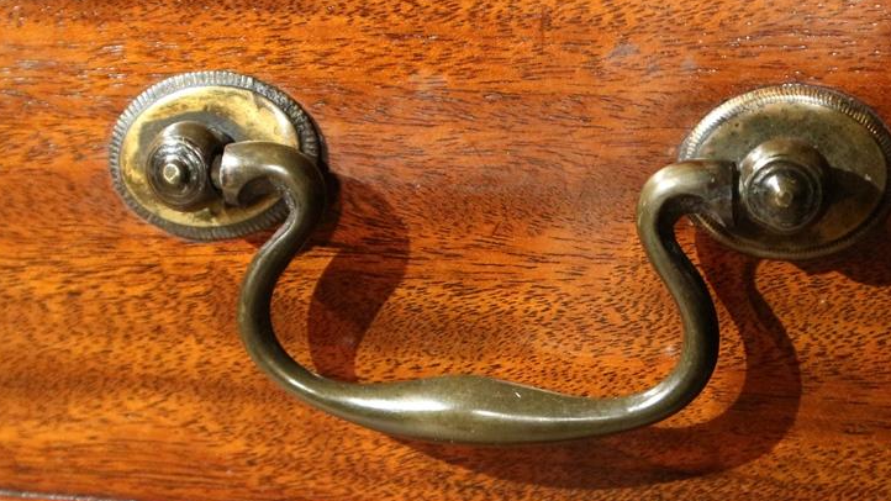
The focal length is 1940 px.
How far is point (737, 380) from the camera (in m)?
0.280
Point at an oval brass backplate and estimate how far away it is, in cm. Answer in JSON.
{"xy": [837, 144], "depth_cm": 26.4}
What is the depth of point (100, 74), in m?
0.282
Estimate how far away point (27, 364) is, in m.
0.298
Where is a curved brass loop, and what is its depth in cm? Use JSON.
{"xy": [713, 180], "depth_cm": 25.5}
